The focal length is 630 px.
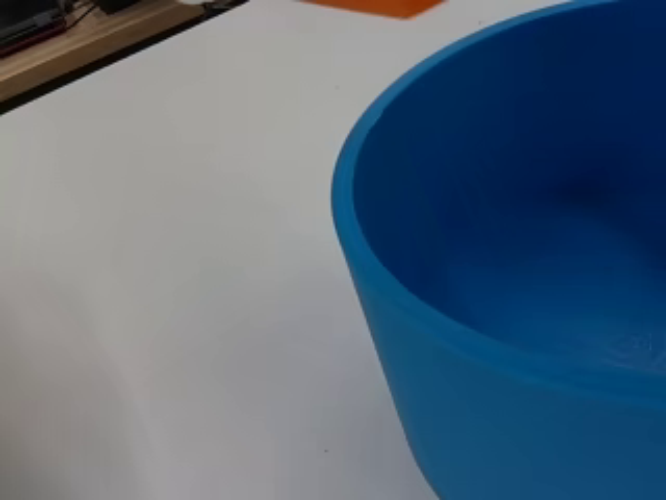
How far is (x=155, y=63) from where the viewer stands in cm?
55.3

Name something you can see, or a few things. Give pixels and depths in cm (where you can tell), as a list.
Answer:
- orange block [369,5]
- container [521,259]: 25.8 cm

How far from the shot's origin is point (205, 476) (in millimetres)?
245

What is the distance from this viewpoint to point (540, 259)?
258 millimetres

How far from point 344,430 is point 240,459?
1.65 inches

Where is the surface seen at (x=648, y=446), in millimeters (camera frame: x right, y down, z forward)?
(59, 37, 120)

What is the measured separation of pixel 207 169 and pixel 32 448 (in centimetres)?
19.6

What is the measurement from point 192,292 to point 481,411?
211mm

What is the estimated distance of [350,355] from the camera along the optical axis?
27.0 cm

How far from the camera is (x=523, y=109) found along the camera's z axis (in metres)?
0.236

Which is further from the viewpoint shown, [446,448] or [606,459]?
[446,448]

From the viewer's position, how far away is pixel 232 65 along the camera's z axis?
51.2cm

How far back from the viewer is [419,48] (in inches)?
17.88

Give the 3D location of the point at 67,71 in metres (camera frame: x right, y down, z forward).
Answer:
(-0.427, -0.284, 1.014)

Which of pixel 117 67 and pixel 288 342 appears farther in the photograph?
pixel 117 67

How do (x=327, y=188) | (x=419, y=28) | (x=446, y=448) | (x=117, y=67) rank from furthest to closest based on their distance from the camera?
1. (x=117, y=67)
2. (x=419, y=28)
3. (x=327, y=188)
4. (x=446, y=448)

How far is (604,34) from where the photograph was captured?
22.1cm

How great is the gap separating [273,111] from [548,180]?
23.7 cm
